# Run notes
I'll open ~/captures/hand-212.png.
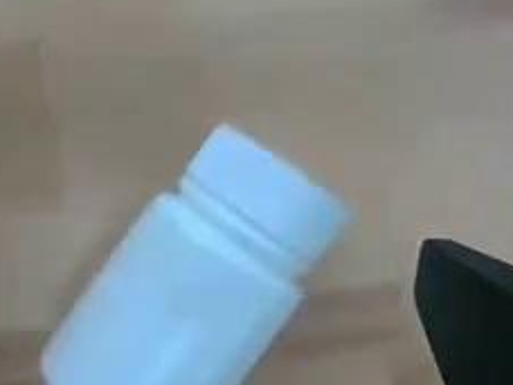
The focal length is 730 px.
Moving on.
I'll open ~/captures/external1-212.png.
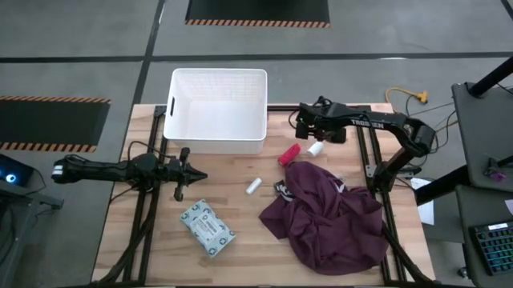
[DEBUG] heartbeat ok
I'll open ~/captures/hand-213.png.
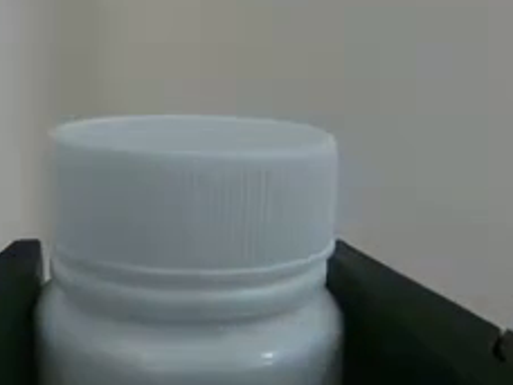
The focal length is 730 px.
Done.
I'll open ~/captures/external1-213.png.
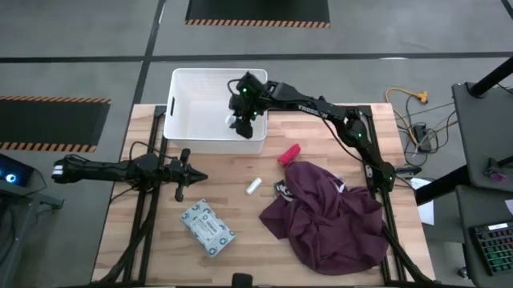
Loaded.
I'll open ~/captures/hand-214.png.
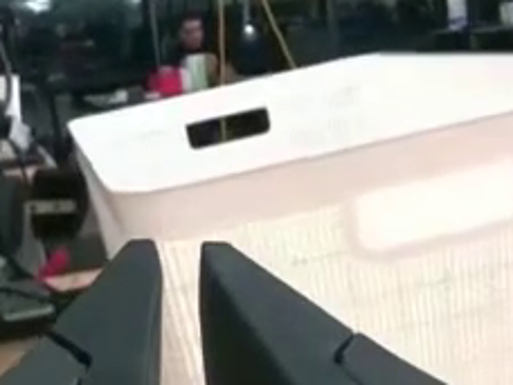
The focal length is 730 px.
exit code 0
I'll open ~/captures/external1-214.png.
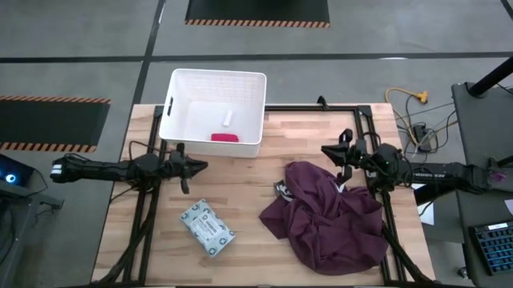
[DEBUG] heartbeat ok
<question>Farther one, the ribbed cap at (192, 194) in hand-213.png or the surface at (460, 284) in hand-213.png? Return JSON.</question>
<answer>{"result": "surface at (460, 284) in hand-213.png"}</answer>
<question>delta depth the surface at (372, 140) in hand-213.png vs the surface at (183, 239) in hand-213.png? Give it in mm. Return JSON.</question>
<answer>{"result_mm": 217}</answer>
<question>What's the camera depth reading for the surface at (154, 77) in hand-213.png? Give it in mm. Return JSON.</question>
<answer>{"result_mm": 298}</answer>
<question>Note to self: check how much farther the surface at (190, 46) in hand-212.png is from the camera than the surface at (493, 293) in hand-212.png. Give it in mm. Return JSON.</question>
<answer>{"result_mm": 81}</answer>
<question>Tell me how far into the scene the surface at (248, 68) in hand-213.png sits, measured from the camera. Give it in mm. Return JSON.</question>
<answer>{"result_mm": 303}</answer>
